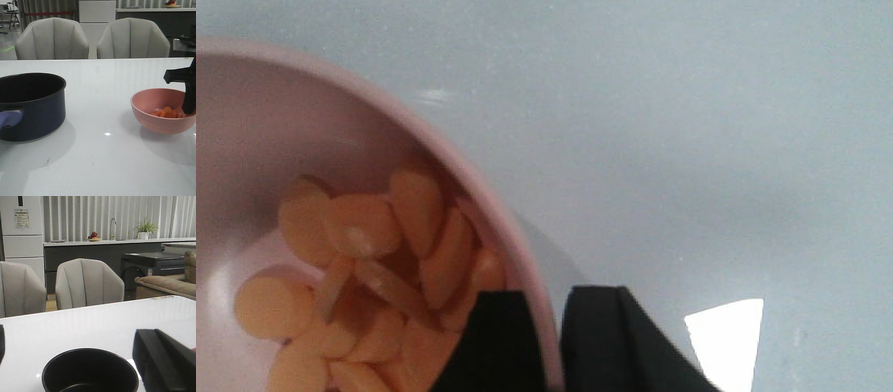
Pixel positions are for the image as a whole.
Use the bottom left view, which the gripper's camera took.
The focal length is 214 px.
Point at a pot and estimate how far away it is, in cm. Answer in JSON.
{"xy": [90, 377], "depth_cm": 46.6}
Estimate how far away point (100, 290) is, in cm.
146.5
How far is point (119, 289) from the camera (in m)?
1.41
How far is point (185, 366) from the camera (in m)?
0.08
